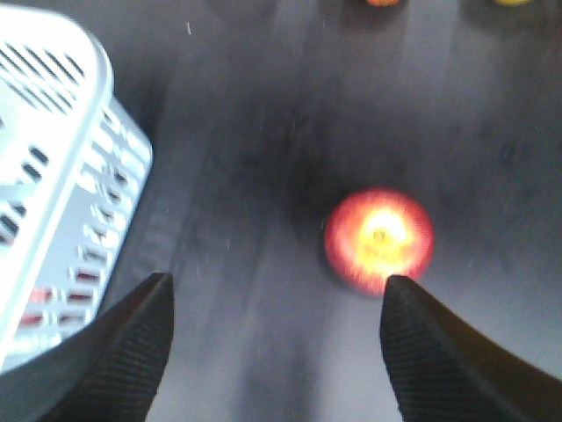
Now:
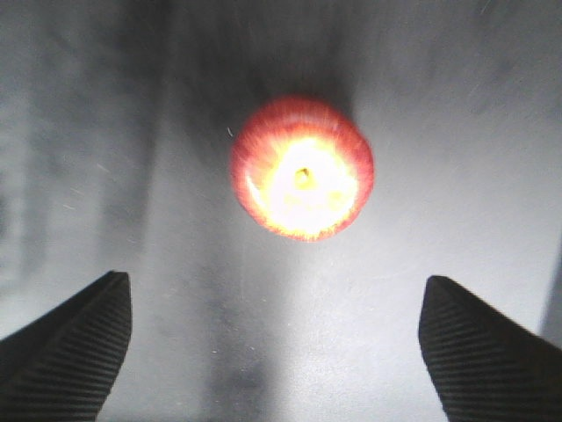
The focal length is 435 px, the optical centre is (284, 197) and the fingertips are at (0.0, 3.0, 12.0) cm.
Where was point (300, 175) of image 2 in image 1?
[377, 235]
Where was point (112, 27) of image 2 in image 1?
[251, 155]
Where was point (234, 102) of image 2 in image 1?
[326, 205]
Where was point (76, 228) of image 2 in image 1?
[203, 287]
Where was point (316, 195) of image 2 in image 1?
[389, 249]
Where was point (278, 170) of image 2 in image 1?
[363, 228]
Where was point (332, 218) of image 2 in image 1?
[401, 264]
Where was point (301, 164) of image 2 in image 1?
[379, 225]
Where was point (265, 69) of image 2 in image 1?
[349, 184]
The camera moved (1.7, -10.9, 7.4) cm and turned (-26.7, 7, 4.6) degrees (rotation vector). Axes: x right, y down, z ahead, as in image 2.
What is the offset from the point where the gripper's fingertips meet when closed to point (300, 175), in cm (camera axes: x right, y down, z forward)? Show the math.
Match in image 1: (377, 235)
Lens distortion: small
Without the rotation = (377, 235) rotated by (26.7, -7, -4.6) degrees = (321, 19)
Disparity in y = 19 - 175 = -156 px
Pixels from centre = 19 - 197 = -178 px
Depth = (focal length × move down - pixels from centre × move ahead) / disparity = (435 × (-10.9) - (-178) × 7.4) / (-156) = (-4741.5 - (-1317.2)) / (-156) = -3424.3 / (-156) = 22.0 cm
Right of the camera = (x - centre x) × depth / focal length = (300 - 284) × 22.0 / 435 = 0.8 cm
Down from the camera = (y - centre y) × depth / focal length = (175 - 197) × 22.0 / 435 = -1.1 cm
From the fingertips = (right, down, depth) - fingertips = (0.8, -1.1, 22.0) - (0.0, 3.0, 12.0) = (0.8, -4.1, 10.0) cm
Between the fingers? no
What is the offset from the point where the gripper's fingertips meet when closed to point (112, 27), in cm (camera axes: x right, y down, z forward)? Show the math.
Match in image 1: (251, 155)
Lens distortion: small
Without the rotation = (251, 155) rotated by (26.7, -7, -4.6) degrees = (172, -74)
Disparity in y = -74 - 27 = -101 px
Pixels from centre = -74 - 197 = -271 px
Depth = (focal length × move down - pixels from centre × move ahead) / disparity = (435 × (-10.9) - (-271) × 7.4) / (-101) = (-4741.5 - (-2005.4)) / (-101) = -2736.1 / (-101) = 27.1 cm
Right of the camera = (x - centre x) × depth / focal length = (112 - 284) × 27.1 / 435 = -10.7 cm
Down from the camera = (y - centre y) × depth / focal length = (27 - 197) × 27.1 / 435 = -10.6 cm
From the fingertips = (right, down, depth) - fingertips = (-10.7, -10.6, 27.1) - (0.0, 3.0, 12.0) = (-10.7, -13.6, 15.1) cm
Between the fingers? no
